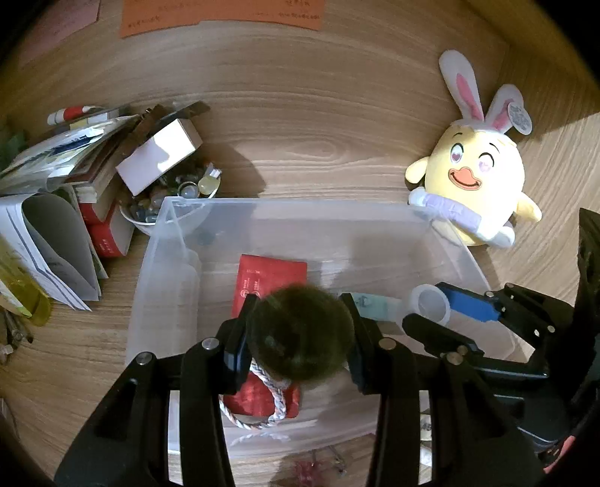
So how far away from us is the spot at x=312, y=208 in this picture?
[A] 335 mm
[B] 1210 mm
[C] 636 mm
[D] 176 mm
D
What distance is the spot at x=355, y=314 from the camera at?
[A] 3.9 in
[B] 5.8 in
A
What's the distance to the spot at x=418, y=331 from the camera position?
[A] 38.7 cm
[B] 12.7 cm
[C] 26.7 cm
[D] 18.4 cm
B
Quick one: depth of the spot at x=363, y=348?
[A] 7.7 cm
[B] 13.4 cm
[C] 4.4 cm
A
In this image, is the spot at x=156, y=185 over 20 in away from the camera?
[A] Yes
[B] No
B
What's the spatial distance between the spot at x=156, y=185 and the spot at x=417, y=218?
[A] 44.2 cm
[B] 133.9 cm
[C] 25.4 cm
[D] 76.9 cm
C
